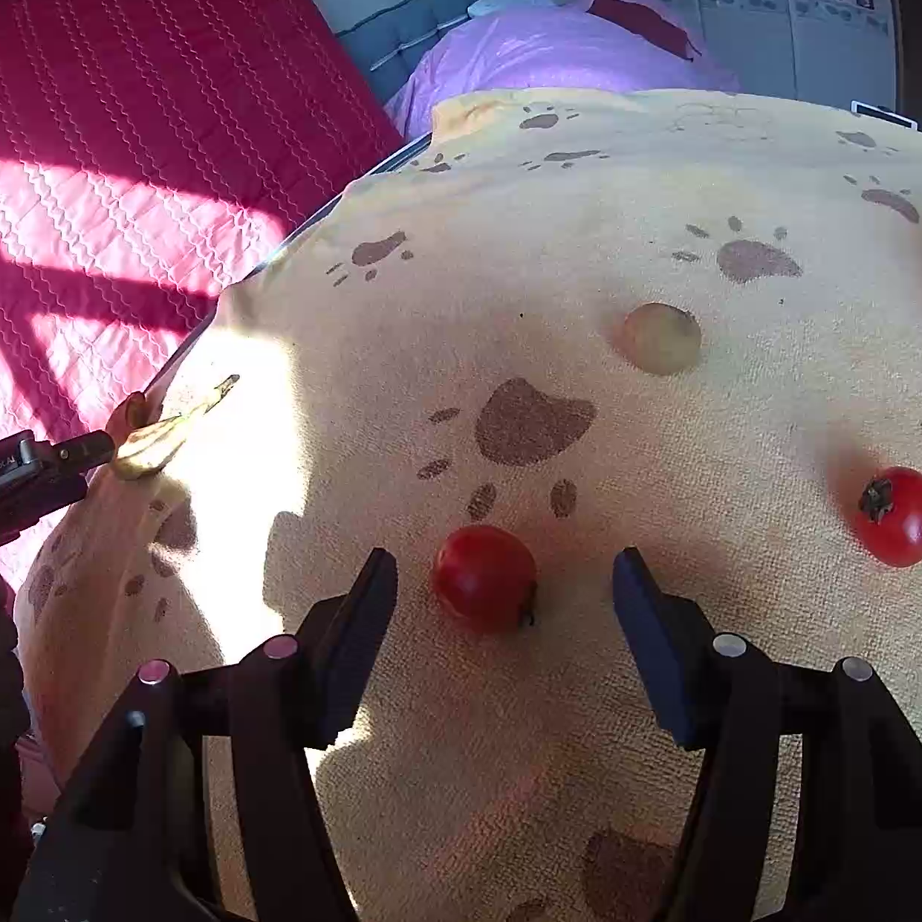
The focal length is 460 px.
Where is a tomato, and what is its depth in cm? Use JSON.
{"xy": [484, 577], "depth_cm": 11.4}
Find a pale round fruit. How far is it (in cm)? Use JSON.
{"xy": [660, 337], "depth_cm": 14.9}
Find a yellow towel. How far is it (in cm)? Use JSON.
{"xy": [580, 674], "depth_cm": 11.0}
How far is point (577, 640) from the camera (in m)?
0.116
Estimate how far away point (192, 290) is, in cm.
69.1
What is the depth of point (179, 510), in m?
0.184
